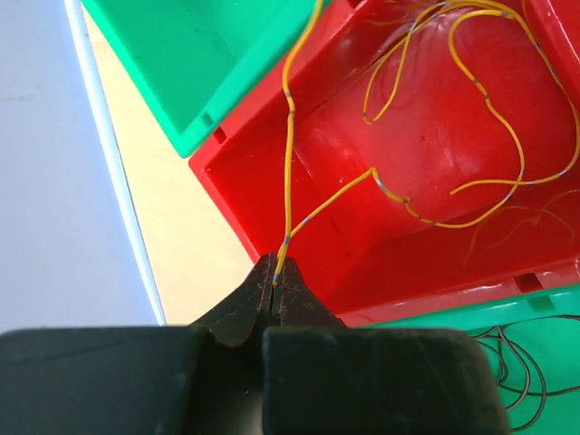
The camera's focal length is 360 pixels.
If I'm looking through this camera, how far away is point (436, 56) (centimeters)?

17.2 cm

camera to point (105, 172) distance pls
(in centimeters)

40.6 cm

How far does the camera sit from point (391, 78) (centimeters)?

18.9 cm

